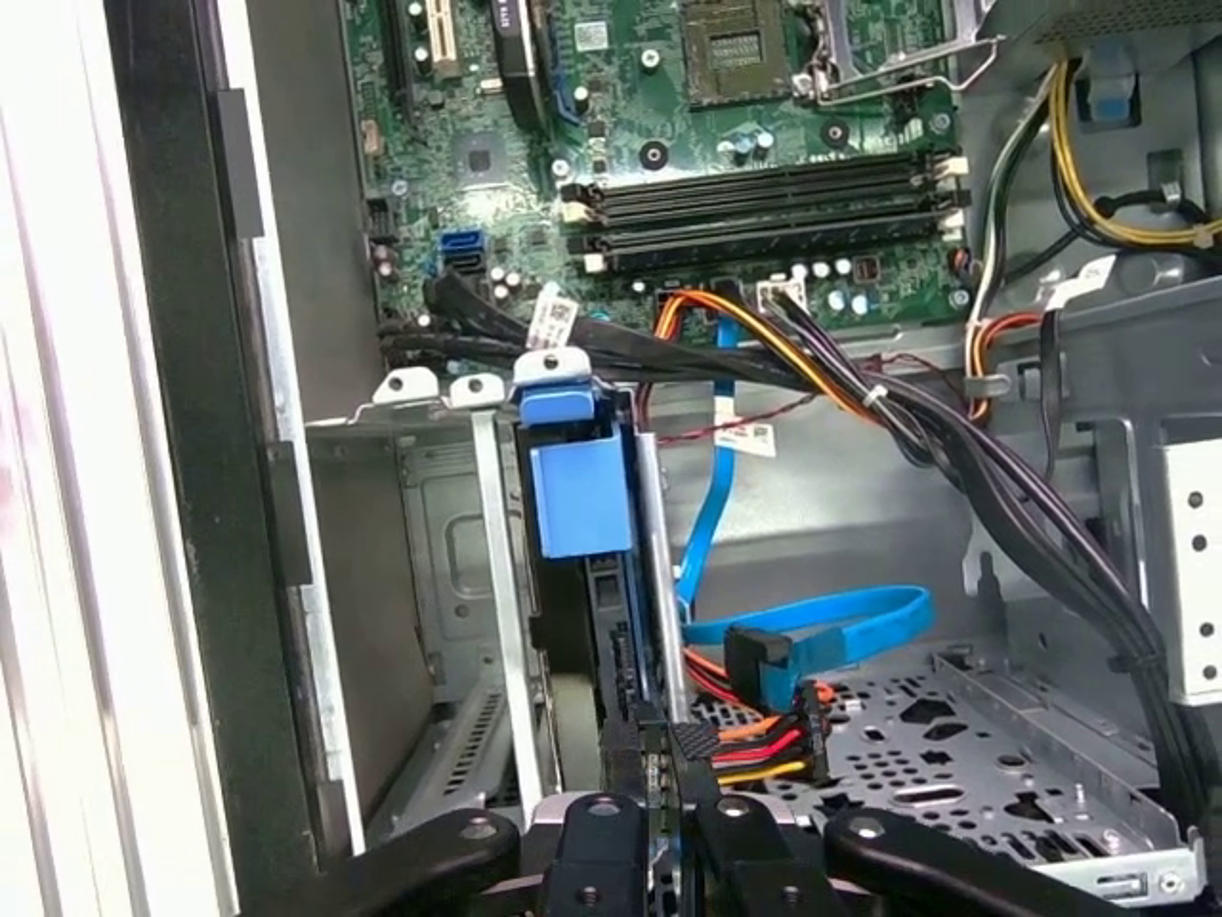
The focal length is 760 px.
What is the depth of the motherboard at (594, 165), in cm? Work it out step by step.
True span ≈ 24.0 cm
Opposite edges: (361, 165), (963, 165)
Span in the image = 963 − 361 = 602 px
Distance from the camera = focal length × true span / span in the image = 760 × 24.0 / 602 = 30.3 cm
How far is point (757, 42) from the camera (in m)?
0.308
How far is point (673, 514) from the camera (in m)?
0.334
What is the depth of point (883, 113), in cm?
31.0
